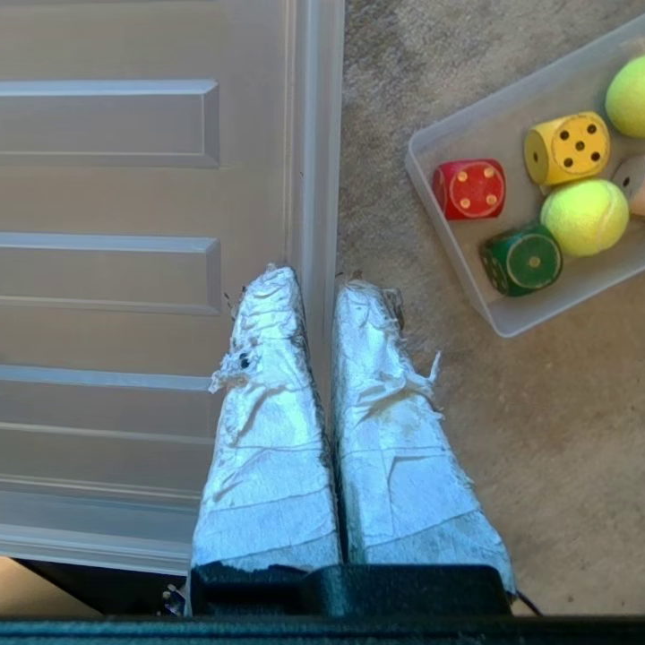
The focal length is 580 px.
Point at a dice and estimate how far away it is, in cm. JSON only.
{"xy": [568, 141], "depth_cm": 44.9}
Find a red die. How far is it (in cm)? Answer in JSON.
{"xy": [468, 182], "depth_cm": 45.6}
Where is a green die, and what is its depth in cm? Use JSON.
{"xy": [520, 253], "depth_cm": 46.5}
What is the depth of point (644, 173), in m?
0.454
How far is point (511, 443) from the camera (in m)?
0.544
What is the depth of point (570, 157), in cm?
45.1
